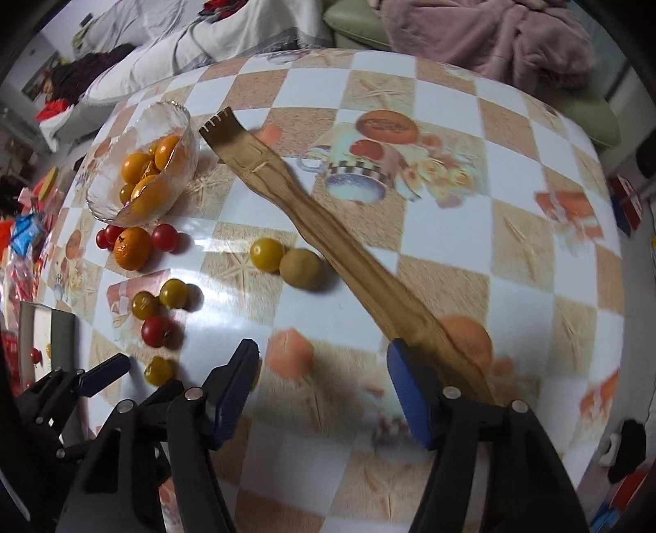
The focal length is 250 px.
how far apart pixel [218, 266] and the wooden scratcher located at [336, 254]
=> About 8.4 centimetres, straight-line.
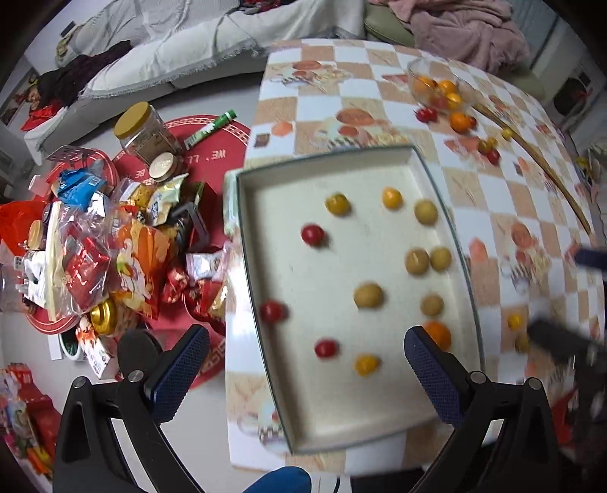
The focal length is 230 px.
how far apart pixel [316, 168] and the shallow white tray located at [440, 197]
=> About 14.0 centimetres, straight-line.
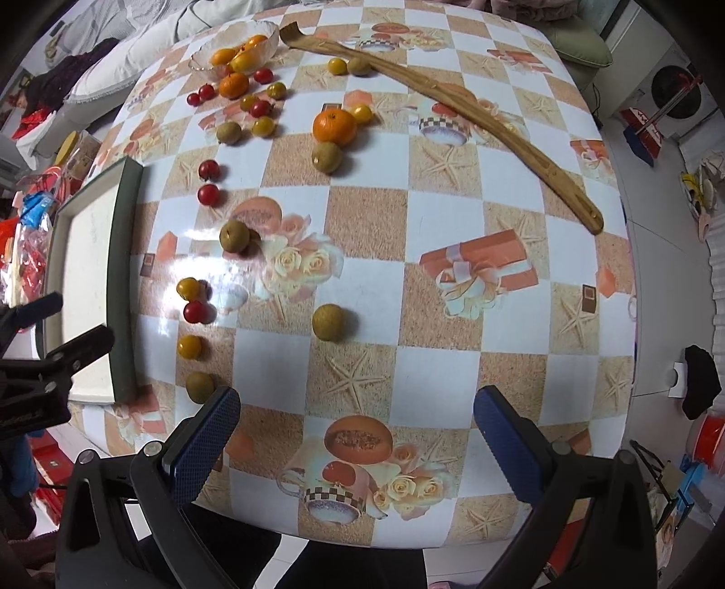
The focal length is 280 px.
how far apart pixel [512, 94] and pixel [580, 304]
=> About 25.4 centimetres, straight-line.
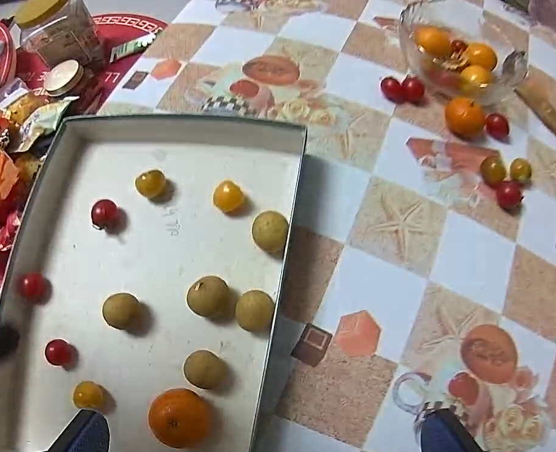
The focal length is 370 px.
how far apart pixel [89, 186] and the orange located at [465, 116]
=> About 32.1 centimetres, straight-line.
